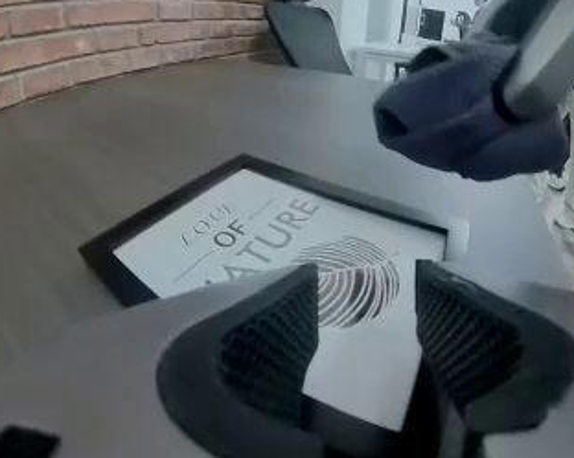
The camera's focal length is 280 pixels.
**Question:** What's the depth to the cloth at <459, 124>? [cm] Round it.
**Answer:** 9

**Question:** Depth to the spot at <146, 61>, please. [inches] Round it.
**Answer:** 24

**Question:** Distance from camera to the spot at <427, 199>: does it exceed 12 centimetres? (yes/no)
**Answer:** Yes

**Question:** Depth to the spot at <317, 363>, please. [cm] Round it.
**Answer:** 13

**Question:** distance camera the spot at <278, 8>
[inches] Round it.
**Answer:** 30

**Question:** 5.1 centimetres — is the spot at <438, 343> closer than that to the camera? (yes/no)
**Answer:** No

